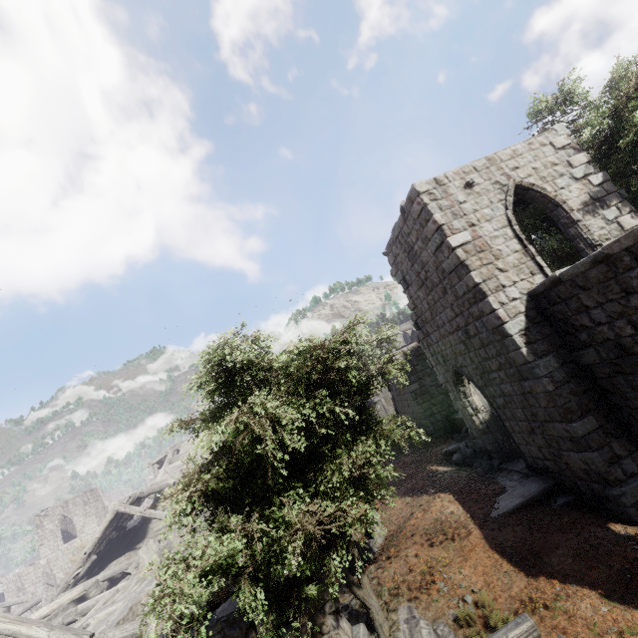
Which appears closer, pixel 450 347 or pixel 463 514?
pixel 463 514

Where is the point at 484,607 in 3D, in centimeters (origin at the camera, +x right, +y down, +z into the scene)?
(360, 625, 691)

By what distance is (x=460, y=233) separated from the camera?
9516 mm

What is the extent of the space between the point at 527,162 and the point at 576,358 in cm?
647

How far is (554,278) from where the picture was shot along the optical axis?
8016mm

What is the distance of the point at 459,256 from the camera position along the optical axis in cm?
934

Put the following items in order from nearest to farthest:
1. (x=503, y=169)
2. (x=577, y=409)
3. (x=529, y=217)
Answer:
(x=577, y=409), (x=503, y=169), (x=529, y=217)

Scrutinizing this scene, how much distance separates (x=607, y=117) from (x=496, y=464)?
12.4 meters

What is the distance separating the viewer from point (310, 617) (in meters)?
5.86

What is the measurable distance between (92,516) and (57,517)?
12.1 feet

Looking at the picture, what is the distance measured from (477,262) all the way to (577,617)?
26.3ft

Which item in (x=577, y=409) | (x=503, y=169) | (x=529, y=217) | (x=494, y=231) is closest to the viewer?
(x=577, y=409)

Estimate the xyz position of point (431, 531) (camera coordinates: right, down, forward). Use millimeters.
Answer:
(3310, 6281, 9414)

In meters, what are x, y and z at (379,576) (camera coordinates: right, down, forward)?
(1.65, 7.04, 8.72)

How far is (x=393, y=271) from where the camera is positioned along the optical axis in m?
13.9

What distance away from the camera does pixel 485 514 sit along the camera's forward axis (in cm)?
952

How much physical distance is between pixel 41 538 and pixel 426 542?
45.2 metres

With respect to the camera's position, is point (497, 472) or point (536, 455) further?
point (497, 472)

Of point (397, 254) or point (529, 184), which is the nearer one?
point (529, 184)

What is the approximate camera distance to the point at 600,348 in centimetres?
771

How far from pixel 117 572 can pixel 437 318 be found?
70.7ft

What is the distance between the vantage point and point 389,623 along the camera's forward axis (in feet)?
24.2

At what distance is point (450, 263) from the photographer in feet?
32.3
